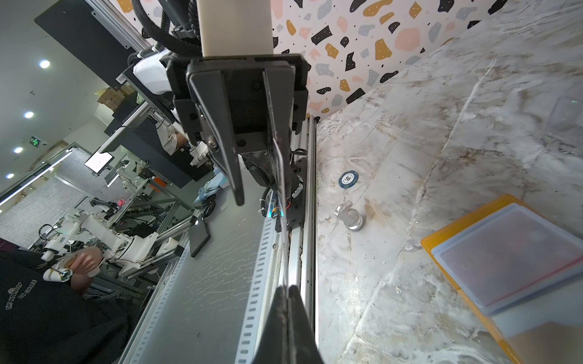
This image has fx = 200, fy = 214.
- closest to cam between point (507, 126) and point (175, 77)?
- point (175, 77)
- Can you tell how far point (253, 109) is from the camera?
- 162 mm
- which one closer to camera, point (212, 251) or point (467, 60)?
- point (467, 60)
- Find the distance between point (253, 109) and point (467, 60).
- 471 mm
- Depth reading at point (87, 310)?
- 771 mm
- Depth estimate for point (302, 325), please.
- 69 mm
